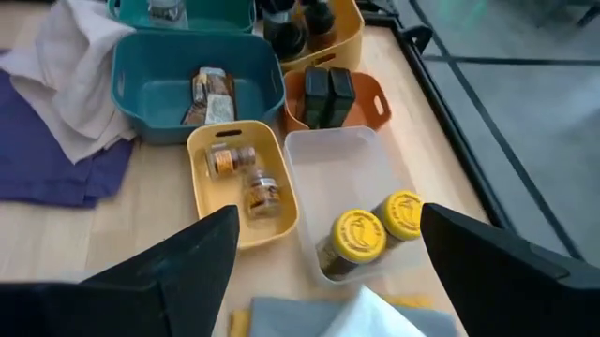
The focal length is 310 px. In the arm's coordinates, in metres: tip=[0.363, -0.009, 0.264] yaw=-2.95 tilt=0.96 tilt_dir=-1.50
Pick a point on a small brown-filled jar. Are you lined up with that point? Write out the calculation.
Small brown-filled jar: at (352, 244)
Where the gripper would land if lowered straight down: (267, 318)
Offset right in the image ≈ 0.066 m
Offset up in the image ≈ 0.050 m
Image right, in the arm's axes = (cos(yaw), sin(yaw)) = (cos(-2.95), sin(-2.95)) = (-0.982, -0.190)
Image up, in the arm's axes = (-sin(yaw), cos(yaw)) = (0.190, -0.982)
Move = offset right · image right + offset up · image up = 0.066 · (-0.982, -0.190) + 0.050 · (0.190, -0.982) = (-0.055, -0.062) m
Goal = tip + move = (0.363, -0.009) + (-0.055, -0.062) = (0.308, -0.071) m
Distance to move = √((-0.055)² + (-0.062)²) = 0.083 m
Lined up (within 0.02 m)? 0.083 ≥ 0.02, so no
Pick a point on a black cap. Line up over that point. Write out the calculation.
Black cap: at (320, 17)
Where the gripper would land if lowered straight down: (267, 318)
Offset right in the image ≈ 0.048 m
Offset up in the image ≈ 0.414 m
Image right, in the arm's axes = (cos(yaw), sin(yaw)) = (cos(-2.95), sin(-2.95)) = (-0.982, -0.190)
Image up, in the arm's axes = (-sin(yaw), cos(yaw)) = (0.190, -0.982)
Move = offset right · image right + offset up · image up = 0.048 · (-0.982, -0.190) + 0.414 · (0.190, -0.982) = (0.032, -0.416) m
Goal = tip + move = (0.363, -0.009) + (0.032, -0.416) = (0.395, -0.425) m
Distance to move = √(0.032² + (-0.416)²) = 0.417 m
Already lined up (within 0.02 m)? 0.417 ≥ 0.02, so no
